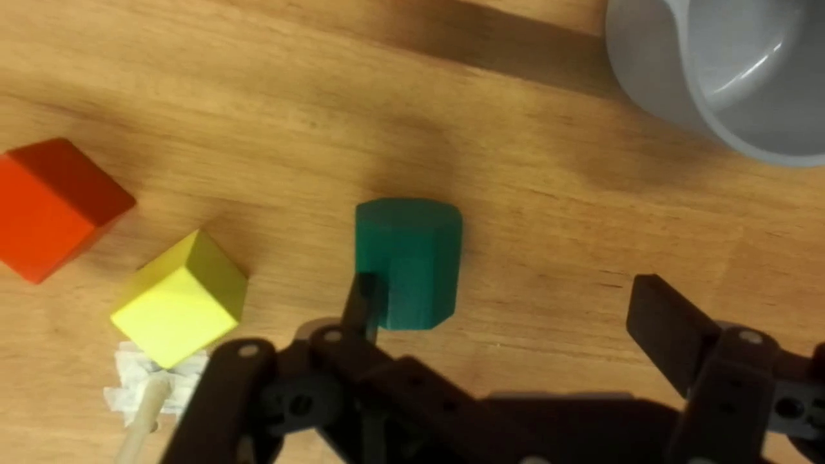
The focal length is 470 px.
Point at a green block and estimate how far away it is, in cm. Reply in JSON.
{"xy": [416, 251], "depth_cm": 15.5}
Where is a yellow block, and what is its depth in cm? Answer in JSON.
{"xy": [178, 299], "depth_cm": 16.2}
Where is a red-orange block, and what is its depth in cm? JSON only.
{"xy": [58, 206], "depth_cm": 14.7}
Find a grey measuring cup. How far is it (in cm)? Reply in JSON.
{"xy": [650, 71], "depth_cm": 13.9}
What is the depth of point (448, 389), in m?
0.089
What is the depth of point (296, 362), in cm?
11.2
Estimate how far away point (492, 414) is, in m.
0.080
